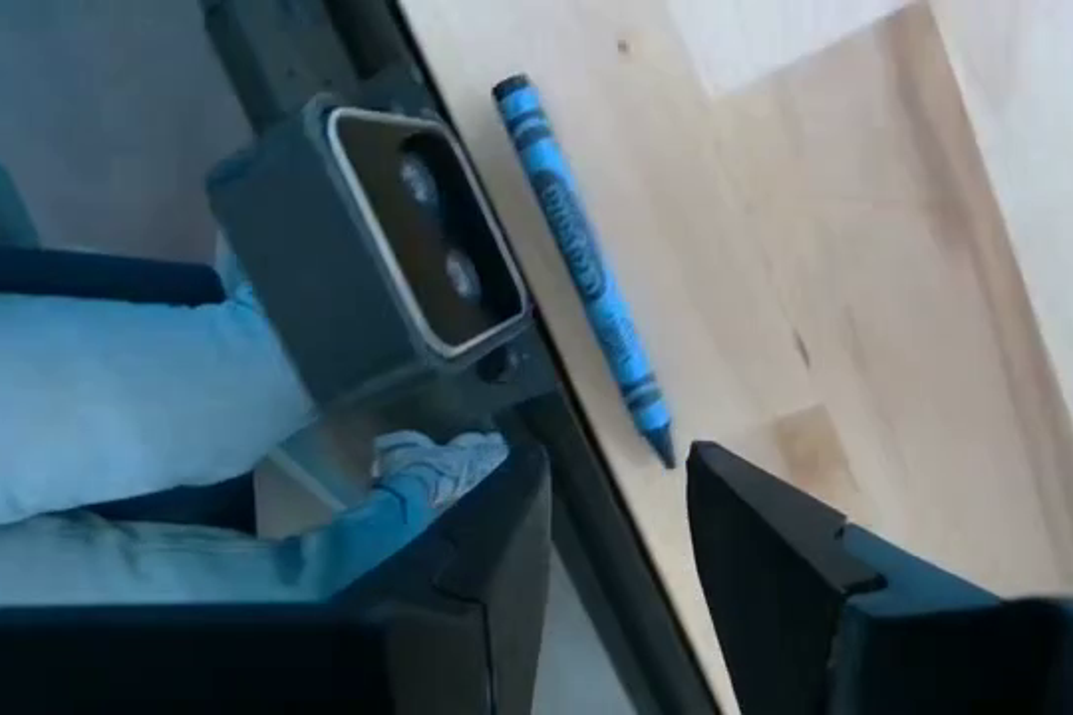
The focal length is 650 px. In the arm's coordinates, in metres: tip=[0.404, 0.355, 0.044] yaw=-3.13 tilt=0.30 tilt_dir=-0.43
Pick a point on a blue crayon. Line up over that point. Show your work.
Blue crayon: at (587, 296)
Going straight down, the gripper lands at: (660, 399)
Gap right in the picture ≈ -0.016 m
Gap up in the picture ≈ 0.023 m
Picture right, in the arm's axes = (cos(yaw), sin(yaw)) = (cos(-3.13), sin(-3.13)) = (-1.000, -0.012)
Picture up, in the arm's axes = (-sin(yaw), cos(yaw)) = (0.012, -1.000)
Move = gap right × picture right + gap up × picture up = -0.016 × (-1.000, -0.012) + 0.023 × (0.012, -1.000) = (0.016, -0.023) m
New position = tip + move = (0.404, 0.355) + (0.016, -0.023) = (0.420, 0.332) m
Length of the move = √(0.016² + (-0.023)²) = 0.028 m
Lined up before the move (within 0.02 m)? 0.028 ≥ 0.02, so no
